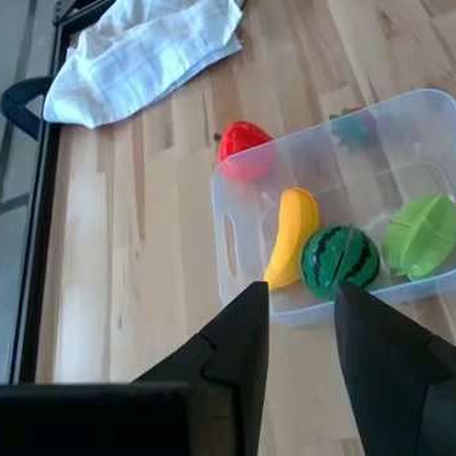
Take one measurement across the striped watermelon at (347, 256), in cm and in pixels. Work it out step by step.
Actual size ≈ 6.3 cm
Edge pixels: (302, 275), (376, 245)
Apparent size = √((376 − 302)² + (275 − 245)²) = 80 px
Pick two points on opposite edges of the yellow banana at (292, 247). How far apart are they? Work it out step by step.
Actual size ≈ 8.8 cm
Edge pixels: (285, 287), (304, 190)
Apparent size = √((304 − 285)² + (287 − 190)²) = 99 px
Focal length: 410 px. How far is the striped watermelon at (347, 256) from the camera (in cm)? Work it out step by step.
Distance from the camera = focal length × actual size ÷ apparent size = 410 × 6.3 ÷ 80 = 32.3 cm
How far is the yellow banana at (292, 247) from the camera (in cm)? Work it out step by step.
Distance from the camera = focal length × actual size ÷ apparent size = 410 × 8.8 ÷ 99 = 36.4 cm
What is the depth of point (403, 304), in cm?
33.0
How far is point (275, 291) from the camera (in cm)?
37.1
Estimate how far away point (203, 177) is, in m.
0.455
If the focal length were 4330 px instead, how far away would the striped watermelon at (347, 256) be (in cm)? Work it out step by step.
Distance from the camera = focal length × actual size ÷ apparent size = 4330 × 6.3 ÷ 80 = 341.0 cm
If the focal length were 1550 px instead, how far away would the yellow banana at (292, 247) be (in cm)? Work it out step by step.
Distance from the camera = focal length × actual size ÷ apparent size = 1550 × 8.8 ÷ 99 = 137.8 cm
